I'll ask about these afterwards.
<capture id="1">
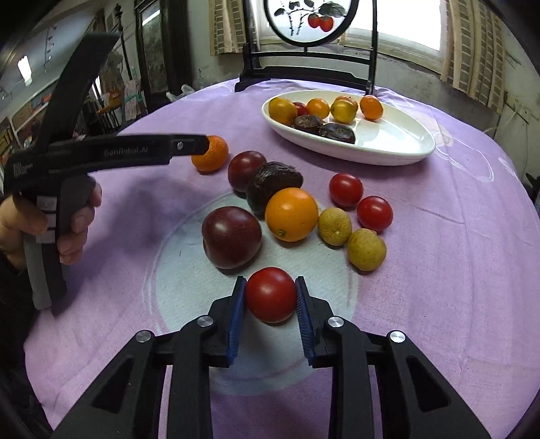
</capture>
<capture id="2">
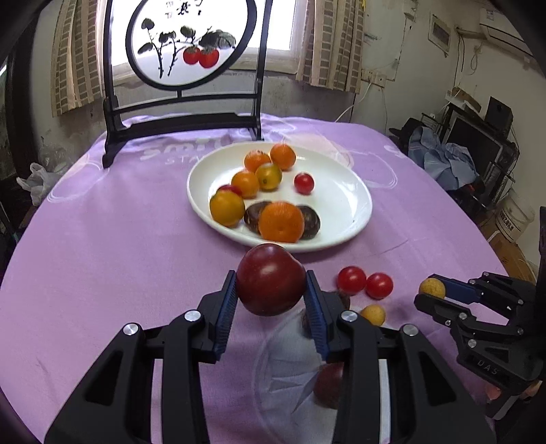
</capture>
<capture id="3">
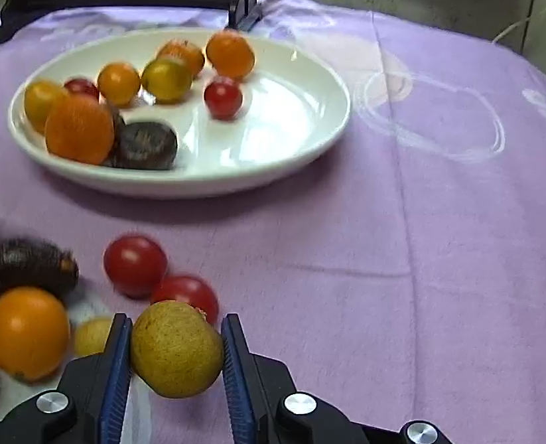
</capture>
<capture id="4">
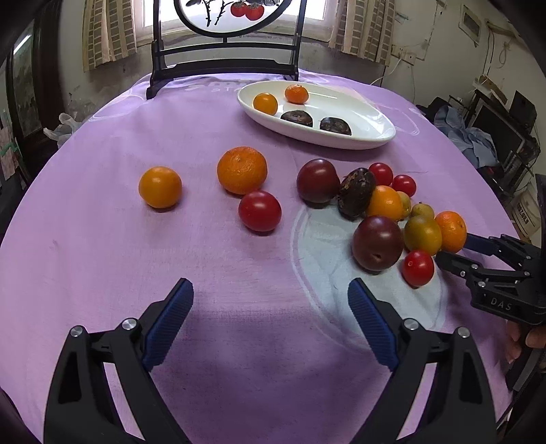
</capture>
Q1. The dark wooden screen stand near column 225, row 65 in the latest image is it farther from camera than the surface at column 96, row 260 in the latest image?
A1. Yes.

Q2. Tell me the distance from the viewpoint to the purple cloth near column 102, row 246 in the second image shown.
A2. 19.8 centimeters.

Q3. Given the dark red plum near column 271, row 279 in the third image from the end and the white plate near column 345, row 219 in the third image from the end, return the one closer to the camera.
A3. The dark red plum.

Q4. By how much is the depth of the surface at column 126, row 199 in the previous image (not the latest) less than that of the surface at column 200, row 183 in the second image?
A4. 4.2 centimeters.

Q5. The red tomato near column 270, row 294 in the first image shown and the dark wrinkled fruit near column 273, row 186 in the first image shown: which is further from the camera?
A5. The dark wrinkled fruit.

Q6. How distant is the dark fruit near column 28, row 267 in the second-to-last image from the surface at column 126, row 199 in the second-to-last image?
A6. 9.0 centimeters.

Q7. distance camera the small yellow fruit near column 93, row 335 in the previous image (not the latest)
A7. 14.5 centimeters.

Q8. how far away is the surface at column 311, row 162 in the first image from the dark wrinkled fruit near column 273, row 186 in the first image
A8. 9.1 centimeters.

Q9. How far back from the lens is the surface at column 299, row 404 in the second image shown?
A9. 11.9 centimeters.

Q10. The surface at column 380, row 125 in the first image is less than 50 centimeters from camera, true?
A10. Yes.

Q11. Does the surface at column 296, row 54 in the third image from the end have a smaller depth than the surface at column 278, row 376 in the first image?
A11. No.

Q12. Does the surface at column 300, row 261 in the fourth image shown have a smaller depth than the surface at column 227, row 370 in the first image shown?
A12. No.

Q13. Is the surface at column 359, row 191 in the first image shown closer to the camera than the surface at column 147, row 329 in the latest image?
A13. No.

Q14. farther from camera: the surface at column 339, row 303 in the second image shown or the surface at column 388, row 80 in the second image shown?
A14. The surface at column 388, row 80 in the second image shown.

